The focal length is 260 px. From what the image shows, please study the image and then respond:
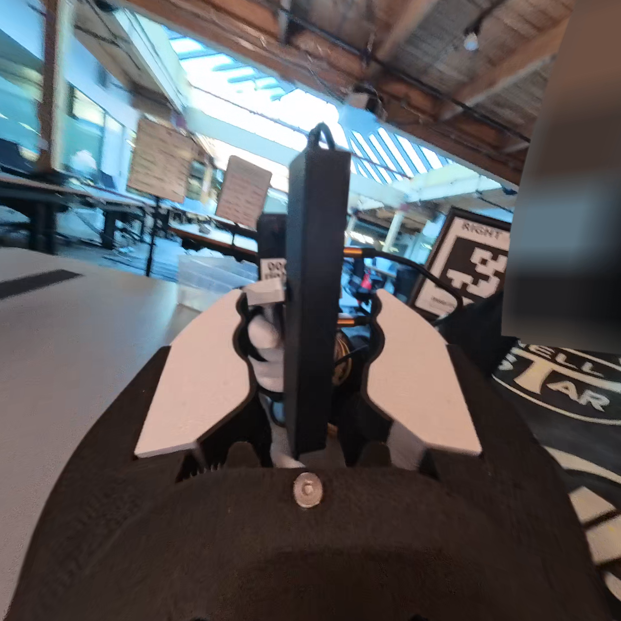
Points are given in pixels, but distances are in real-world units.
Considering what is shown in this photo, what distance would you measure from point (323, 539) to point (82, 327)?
0.451m

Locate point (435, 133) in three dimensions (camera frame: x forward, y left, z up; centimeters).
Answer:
(408.5, -196.0, 277.7)

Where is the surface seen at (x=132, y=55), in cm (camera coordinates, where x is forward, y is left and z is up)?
(449.5, 307.2, 440.6)

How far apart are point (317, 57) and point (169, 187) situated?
3.655 metres

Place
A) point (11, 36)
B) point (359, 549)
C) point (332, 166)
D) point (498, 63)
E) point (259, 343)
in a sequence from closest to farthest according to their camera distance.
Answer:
1. point (359, 549)
2. point (332, 166)
3. point (259, 343)
4. point (498, 63)
5. point (11, 36)

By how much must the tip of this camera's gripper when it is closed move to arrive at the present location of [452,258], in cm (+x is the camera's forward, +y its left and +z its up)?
(53.0, -36.8, 12.4)

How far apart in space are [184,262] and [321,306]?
477mm

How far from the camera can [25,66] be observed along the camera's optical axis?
3.964 meters

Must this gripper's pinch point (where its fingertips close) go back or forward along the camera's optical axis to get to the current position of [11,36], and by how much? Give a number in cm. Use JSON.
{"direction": "forward", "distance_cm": 354.9}

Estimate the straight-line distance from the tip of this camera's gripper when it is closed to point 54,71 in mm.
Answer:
5086

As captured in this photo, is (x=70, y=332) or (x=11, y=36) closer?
(x=70, y=332)

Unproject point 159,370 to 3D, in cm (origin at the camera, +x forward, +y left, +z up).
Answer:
(8.0, 4.6, -1.8)

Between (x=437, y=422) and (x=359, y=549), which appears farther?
(x=437, y=422)

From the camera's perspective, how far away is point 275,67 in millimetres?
3453

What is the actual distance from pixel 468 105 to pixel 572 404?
15.109 ft

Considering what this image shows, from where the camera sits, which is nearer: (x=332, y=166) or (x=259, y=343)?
(x=332, y=166)

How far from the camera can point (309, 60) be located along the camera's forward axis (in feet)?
11.397

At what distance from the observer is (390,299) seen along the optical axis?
11.6 cm

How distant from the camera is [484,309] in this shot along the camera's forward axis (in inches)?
15.49

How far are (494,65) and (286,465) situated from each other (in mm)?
4619

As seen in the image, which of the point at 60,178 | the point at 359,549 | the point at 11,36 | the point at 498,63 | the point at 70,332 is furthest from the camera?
the point at 11,36

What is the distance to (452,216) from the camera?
27.03 inches

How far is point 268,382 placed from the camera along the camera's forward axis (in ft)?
0.749

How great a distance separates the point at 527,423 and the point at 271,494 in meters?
0.324

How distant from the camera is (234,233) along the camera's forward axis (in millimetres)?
1504

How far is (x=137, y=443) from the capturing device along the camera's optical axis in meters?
0.061

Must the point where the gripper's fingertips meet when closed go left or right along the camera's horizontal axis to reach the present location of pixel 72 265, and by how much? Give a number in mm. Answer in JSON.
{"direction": "left", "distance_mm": 535}
